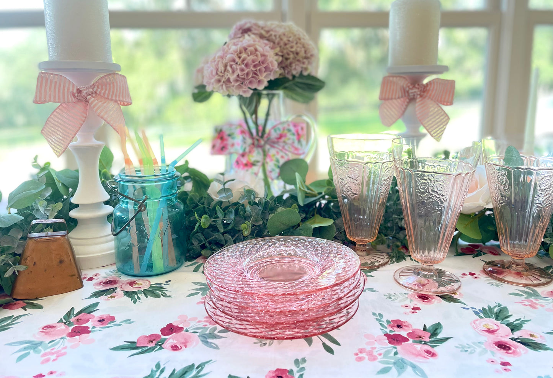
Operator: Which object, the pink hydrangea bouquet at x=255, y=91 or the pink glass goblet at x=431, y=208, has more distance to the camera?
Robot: the pink hydrangea bouquet
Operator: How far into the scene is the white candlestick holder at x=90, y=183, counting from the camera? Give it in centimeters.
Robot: 70.3 centimeters
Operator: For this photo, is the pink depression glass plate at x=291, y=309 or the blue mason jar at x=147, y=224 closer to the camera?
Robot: the pink depression glass plate
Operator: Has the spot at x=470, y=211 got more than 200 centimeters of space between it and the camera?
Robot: no
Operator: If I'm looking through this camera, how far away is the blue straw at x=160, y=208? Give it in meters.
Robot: 0.656 meters
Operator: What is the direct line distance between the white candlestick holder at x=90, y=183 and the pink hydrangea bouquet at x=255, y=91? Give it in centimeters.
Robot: 28.1 centimeters
